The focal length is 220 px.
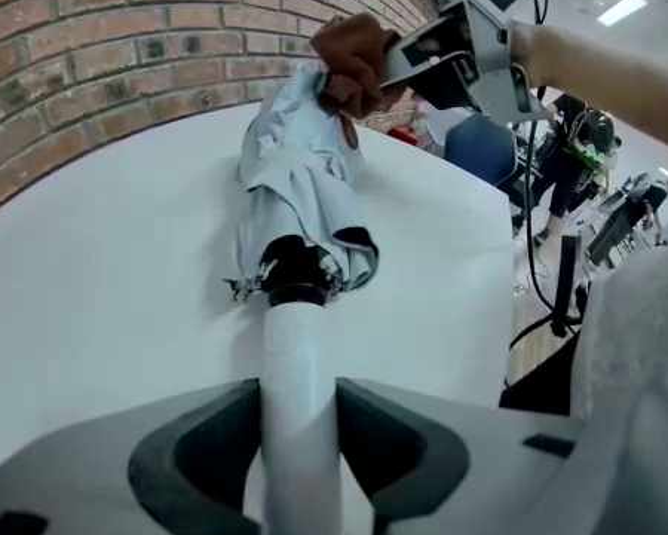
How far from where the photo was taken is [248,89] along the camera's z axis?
45.2cm

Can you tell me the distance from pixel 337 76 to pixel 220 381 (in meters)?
0.279

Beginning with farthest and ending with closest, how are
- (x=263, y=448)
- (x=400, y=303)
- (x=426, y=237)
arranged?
(x=426, y=237)
(x=400, y=303)
(x=263, y=448)

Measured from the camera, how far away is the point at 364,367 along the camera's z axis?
12.8 cm

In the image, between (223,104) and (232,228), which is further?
(223,104)

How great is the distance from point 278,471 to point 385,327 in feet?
0.344

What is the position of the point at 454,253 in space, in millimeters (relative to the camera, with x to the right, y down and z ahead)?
(121, -14, 215)

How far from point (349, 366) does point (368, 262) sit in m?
0.062

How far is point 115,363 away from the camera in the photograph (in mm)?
90

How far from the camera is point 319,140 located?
0.155m

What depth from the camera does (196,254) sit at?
0.503 feet

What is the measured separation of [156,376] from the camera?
95 mm

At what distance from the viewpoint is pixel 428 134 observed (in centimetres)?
164.0

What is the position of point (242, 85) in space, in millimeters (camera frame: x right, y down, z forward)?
(-209, -451, 429)

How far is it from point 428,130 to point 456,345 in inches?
78.91

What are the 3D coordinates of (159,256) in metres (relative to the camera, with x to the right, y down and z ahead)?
(-0.136, -0.009, 0.144)

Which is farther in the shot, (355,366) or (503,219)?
(503,219)

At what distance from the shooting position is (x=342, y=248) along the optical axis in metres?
0.121

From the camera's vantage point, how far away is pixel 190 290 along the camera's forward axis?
134 mm

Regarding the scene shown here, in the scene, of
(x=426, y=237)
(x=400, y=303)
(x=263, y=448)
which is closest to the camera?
(x=263, y=448)

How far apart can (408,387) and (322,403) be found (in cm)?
6.5

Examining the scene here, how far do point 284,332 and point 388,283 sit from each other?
0.101 m
